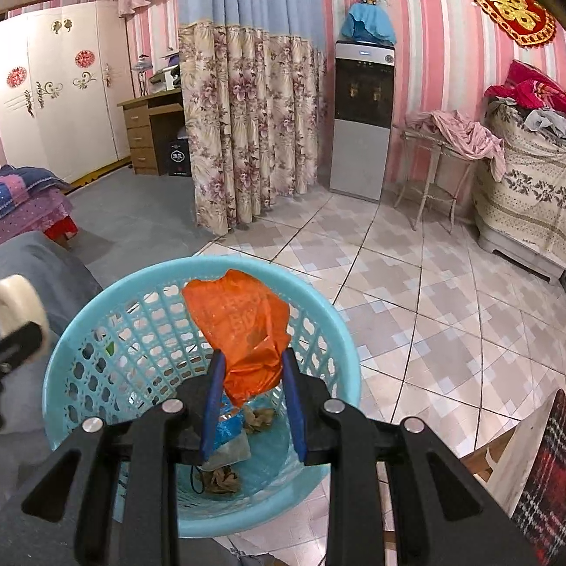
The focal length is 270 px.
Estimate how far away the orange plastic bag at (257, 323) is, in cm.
14.4
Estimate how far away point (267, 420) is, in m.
0.335
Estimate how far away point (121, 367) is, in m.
0.265
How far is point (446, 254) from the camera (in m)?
1.107
